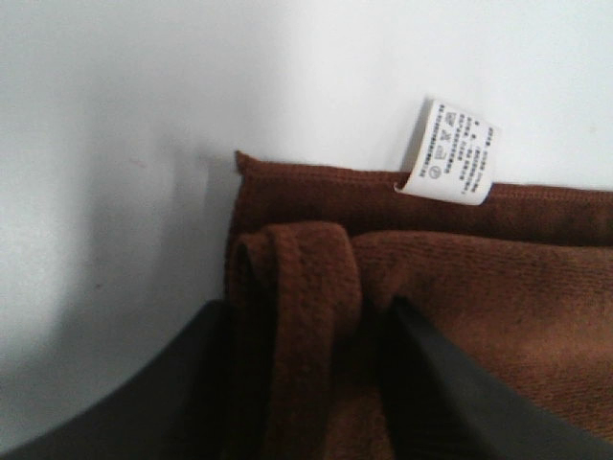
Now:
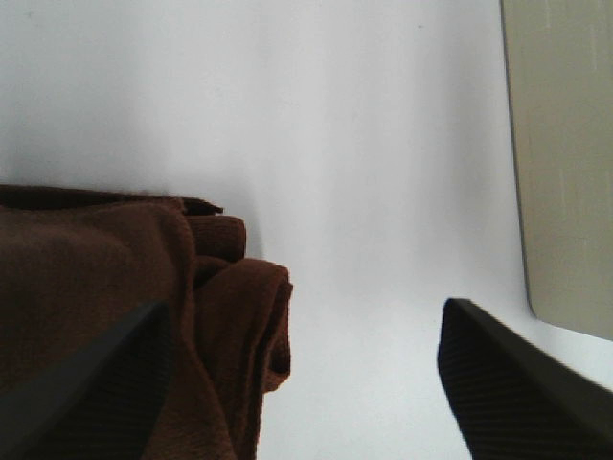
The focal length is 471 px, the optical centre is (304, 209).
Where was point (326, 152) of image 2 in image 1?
out of view
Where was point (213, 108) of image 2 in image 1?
out of view
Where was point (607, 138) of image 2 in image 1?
out of view
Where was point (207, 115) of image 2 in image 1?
out of view
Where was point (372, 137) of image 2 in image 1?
out of view
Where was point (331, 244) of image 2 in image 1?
out of view
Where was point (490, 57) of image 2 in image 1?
out of view
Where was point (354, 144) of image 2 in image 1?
out of view
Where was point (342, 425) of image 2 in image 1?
out of view
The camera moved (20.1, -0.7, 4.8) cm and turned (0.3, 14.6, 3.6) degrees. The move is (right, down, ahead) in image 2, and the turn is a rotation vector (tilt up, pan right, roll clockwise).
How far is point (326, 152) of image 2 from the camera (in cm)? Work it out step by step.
Same point in image 1: out of view, so can't triangulate
Depth by eye ≈ 26.8 cm
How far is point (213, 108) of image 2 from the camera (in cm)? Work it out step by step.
Same point in image 1: out of view, so can't triangulate
Depth by eye ≈ 22.6 cm
